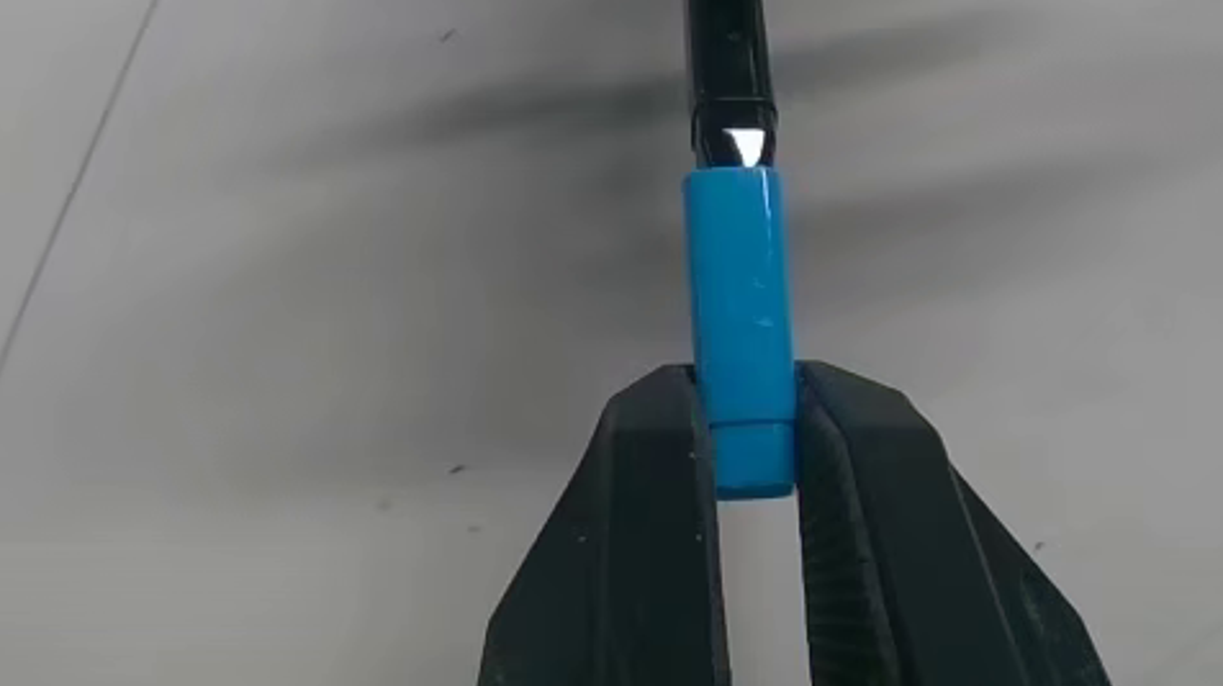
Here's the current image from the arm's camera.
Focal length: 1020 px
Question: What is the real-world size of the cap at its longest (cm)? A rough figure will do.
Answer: 3

